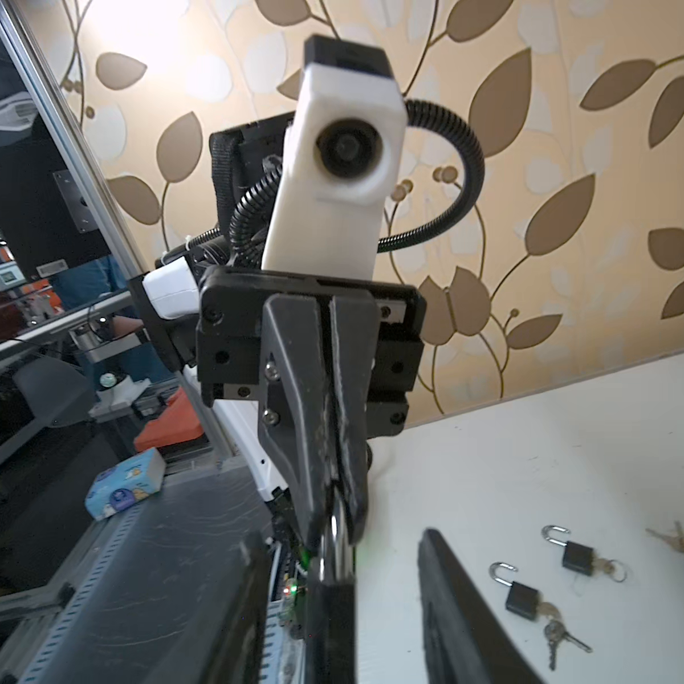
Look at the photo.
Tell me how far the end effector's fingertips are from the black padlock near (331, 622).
It's 1.6 cm.

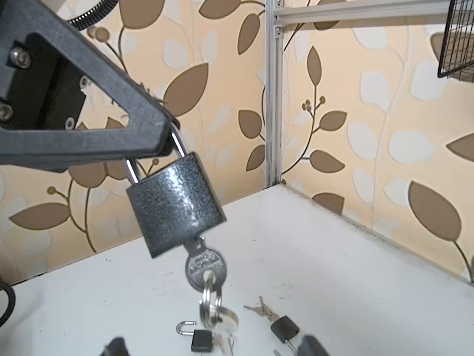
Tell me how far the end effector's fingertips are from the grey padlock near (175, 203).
It's 4.9 cm.

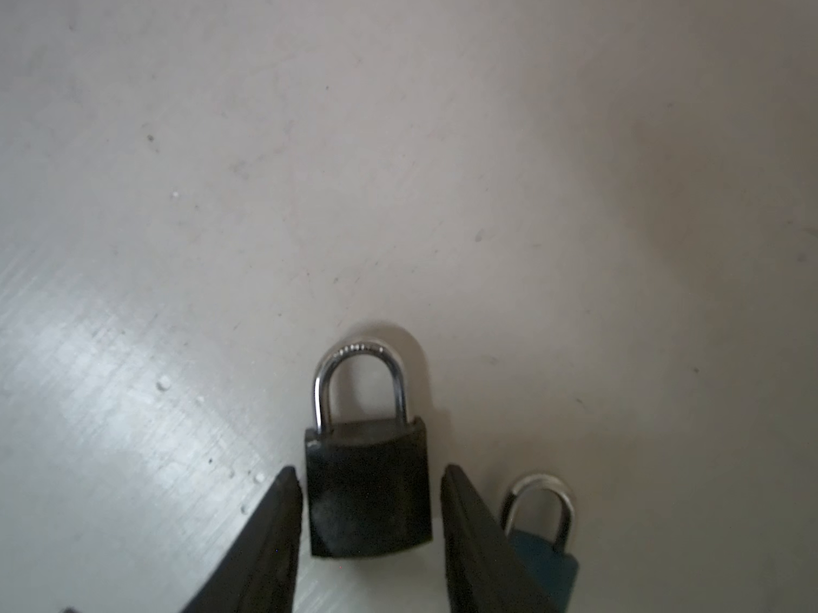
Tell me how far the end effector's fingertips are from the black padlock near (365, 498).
It's 0.3 cm.

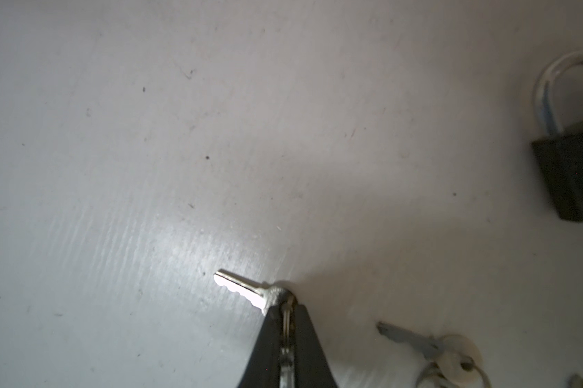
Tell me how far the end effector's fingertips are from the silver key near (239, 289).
It's 2.4 cm.

